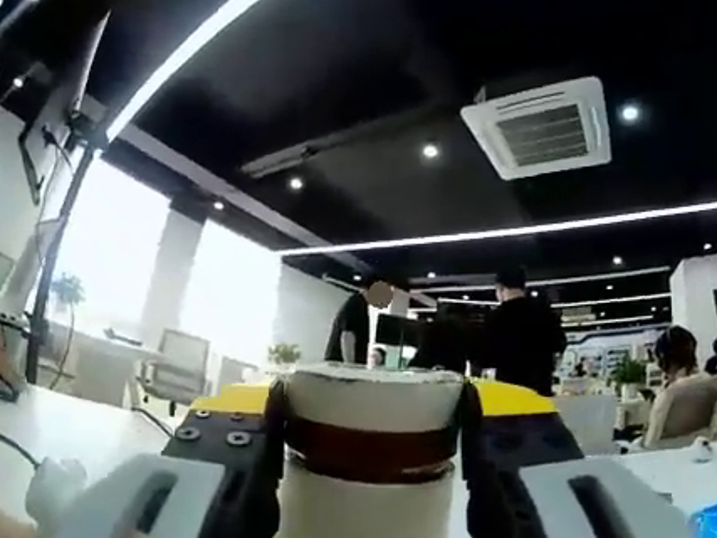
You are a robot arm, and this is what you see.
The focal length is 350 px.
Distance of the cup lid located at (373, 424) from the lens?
Somewhere near 0.3 ft.
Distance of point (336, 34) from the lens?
Somewhere near 6.5 ft.
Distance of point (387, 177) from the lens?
Somewhere near 11.8 ft.
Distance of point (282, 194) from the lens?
Somewhere near 14.2 ft.
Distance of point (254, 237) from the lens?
Somewhere near 17.8 ft.
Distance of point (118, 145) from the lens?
Somewhere near 11.3 ft.
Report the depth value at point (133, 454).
Somewhere near 1.3 ft.
